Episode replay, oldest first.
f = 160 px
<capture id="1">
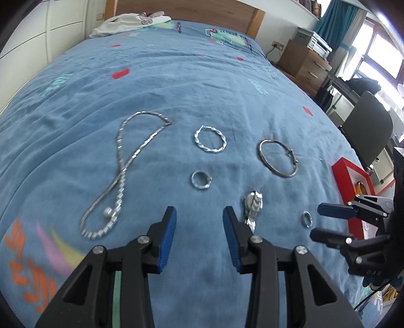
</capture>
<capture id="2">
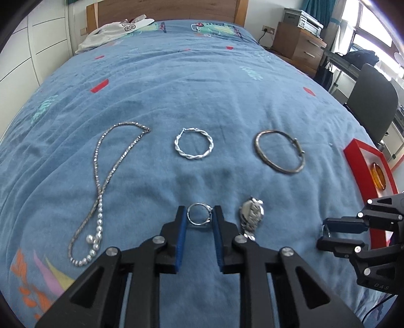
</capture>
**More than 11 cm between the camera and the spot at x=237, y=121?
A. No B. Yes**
B. Yes

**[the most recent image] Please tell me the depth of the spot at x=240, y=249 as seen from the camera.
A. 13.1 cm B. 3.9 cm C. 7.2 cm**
C. 7.2 cm

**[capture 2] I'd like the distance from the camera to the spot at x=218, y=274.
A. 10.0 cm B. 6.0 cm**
A. 10.0 cm

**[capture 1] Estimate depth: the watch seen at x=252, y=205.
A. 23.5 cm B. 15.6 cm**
B. 15.6 cm

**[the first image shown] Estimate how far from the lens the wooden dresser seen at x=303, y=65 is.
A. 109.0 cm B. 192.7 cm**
A. 109.0 cm

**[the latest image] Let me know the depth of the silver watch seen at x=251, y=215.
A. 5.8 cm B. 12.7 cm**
B. 12.7 cm

